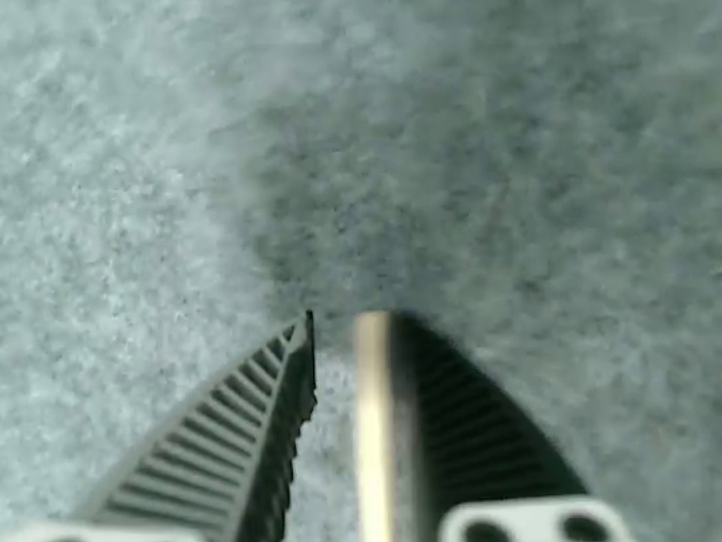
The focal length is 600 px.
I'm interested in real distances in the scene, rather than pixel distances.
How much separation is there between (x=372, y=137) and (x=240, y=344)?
0.05 metres

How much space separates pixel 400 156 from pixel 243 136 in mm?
27

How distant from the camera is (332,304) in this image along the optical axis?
110 mm

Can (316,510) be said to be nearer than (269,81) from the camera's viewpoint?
No

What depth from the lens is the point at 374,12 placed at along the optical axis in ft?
0.31

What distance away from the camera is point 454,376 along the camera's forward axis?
10.5 cm

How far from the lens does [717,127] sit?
9.3cm

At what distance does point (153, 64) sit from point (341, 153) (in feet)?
0.11

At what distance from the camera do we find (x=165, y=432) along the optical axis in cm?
9.3

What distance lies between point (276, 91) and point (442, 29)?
0.03 metres

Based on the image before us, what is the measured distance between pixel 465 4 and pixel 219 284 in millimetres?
64

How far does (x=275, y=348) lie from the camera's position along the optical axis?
11.3cm

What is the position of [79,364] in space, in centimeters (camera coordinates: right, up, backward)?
(-5.6, -1.8, -12.1)

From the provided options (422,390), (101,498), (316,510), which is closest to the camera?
(101,498)

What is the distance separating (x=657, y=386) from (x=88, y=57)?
0.11 m

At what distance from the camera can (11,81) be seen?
0.11m

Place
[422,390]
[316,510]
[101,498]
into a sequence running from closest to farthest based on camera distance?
[101,498] → [422,390] → [316,510]

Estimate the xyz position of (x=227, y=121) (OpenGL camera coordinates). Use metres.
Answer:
(-0.023, 0.025, -0.103)

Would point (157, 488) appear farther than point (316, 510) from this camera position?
No

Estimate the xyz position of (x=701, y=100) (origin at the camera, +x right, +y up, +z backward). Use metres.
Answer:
(0.053, 0.027, -0.092)

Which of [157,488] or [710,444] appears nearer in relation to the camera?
[157,488]

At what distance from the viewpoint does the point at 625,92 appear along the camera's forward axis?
94 mm

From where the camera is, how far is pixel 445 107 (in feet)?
0.32
